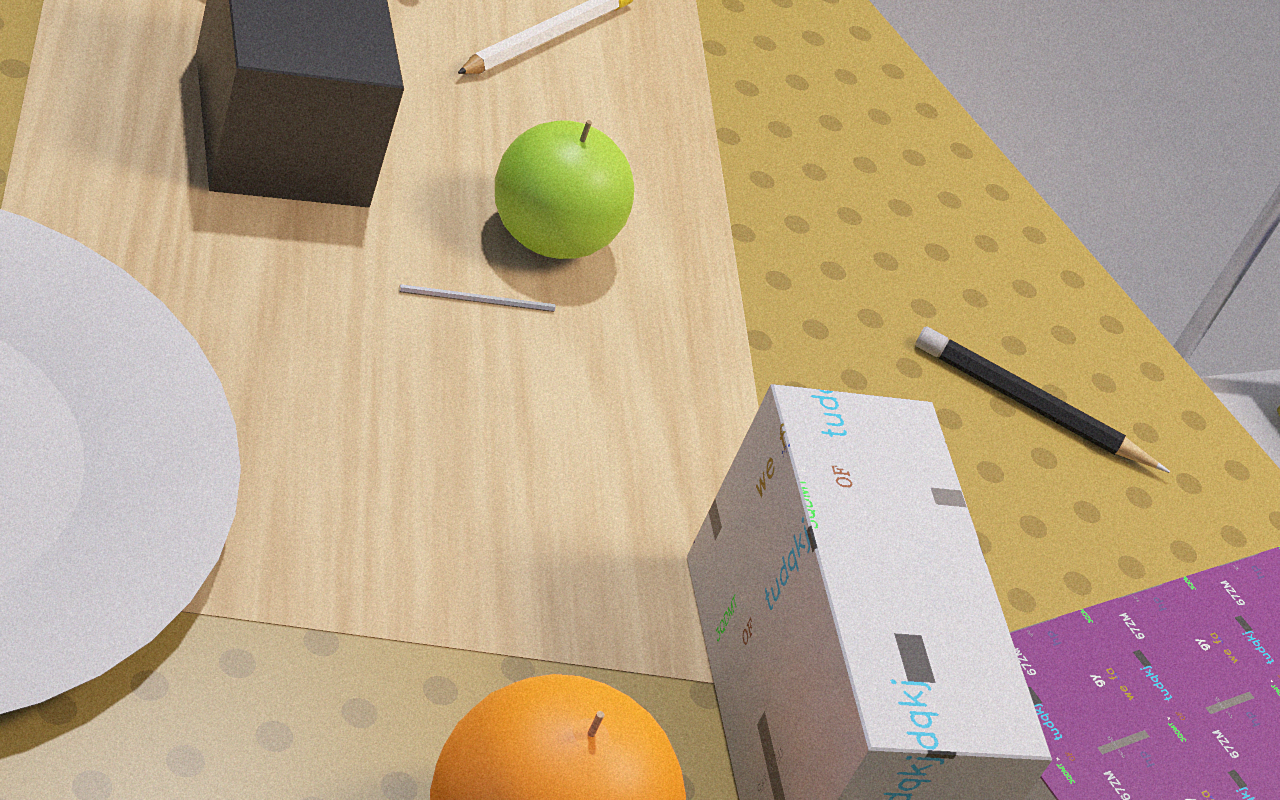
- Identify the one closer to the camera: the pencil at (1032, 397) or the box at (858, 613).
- The box.
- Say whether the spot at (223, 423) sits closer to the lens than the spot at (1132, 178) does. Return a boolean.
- True
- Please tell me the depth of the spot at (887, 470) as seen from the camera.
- Approximately 0.768 metres.
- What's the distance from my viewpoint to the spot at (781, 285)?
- Approximately 0.984 metres.
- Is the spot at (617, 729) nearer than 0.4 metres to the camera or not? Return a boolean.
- False
